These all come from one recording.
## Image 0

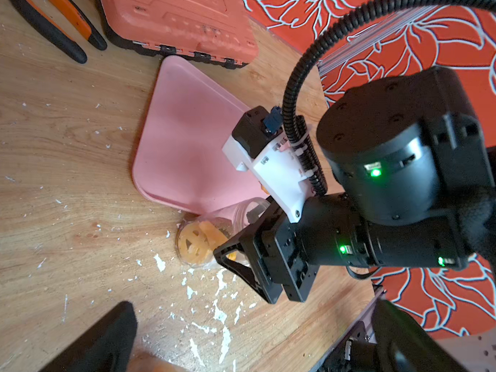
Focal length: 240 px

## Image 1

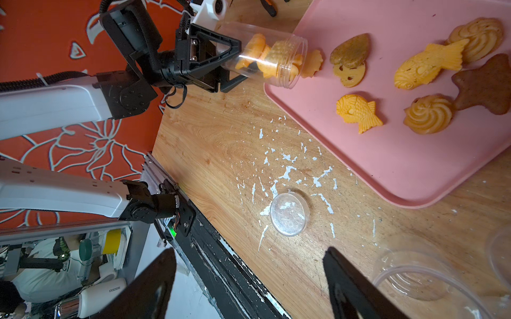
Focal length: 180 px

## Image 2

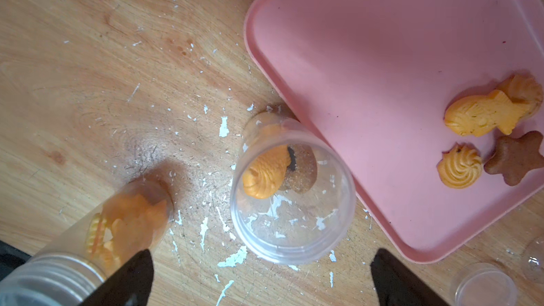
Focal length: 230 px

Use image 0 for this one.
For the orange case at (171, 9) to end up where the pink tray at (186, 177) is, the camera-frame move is 1.7 cm right, 21.5 cm down and 1.3 cm forward.
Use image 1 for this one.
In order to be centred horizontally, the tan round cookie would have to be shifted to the left.
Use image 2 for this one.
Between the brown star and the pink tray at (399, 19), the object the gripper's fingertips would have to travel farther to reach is the brown star.
